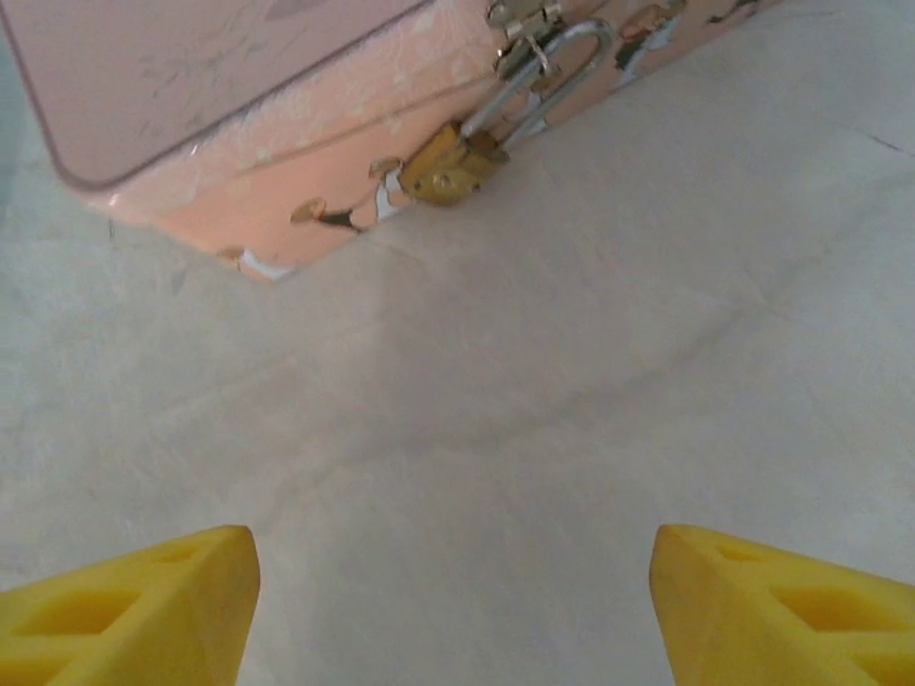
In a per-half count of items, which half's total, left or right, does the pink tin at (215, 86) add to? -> left
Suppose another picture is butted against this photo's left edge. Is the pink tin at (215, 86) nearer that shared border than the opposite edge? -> yes
